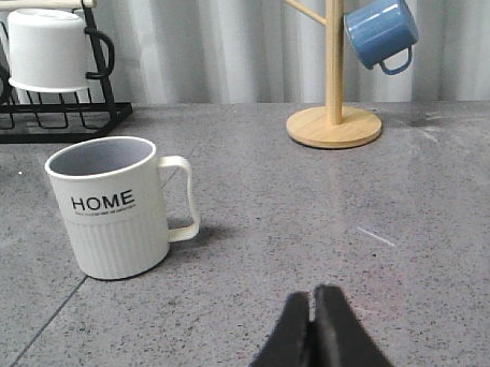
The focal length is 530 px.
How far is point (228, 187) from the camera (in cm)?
57.5
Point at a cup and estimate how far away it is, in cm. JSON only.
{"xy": [105, 177], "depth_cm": 38.8}
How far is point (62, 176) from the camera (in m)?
0.39
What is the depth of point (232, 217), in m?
0.52
